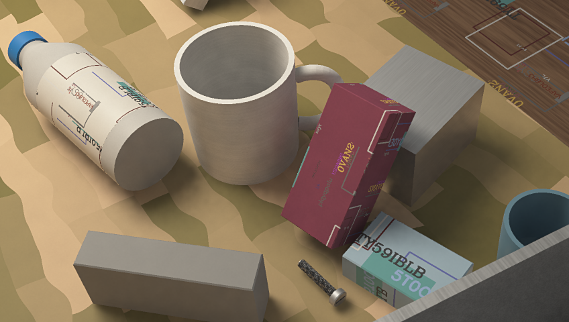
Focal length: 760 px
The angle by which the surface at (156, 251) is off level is 0°.
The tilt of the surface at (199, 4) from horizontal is 90°.
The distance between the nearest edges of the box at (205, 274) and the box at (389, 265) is 47 mm.
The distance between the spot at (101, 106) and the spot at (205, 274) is 148 mm.
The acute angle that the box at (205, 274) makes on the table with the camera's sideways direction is 12°.
